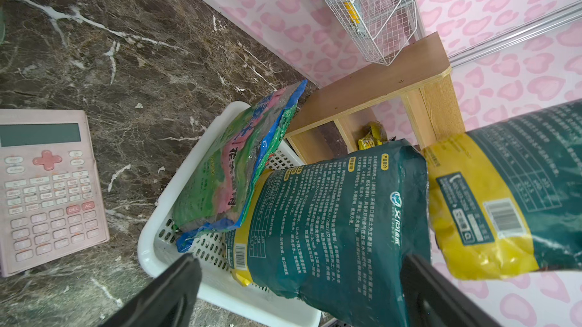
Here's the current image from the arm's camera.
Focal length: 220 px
[request] After exchanging the two side halves of this picture, would the left half contain the pink calculator?
[reply] no
[request] To nudge the pink calculator with the gripper, which way should the gripper head, right or left, from the camera's view?
[reply] left
